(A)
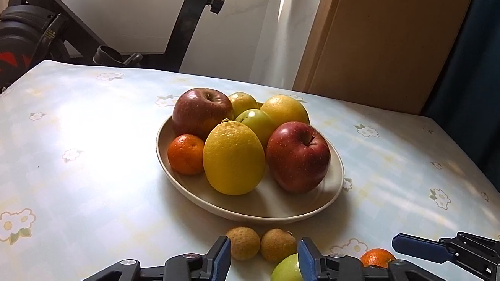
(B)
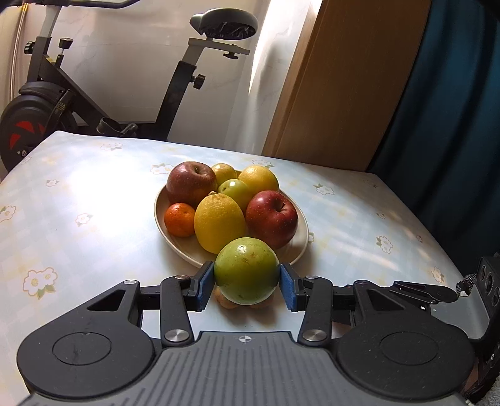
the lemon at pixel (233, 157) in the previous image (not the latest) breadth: 0.053 m
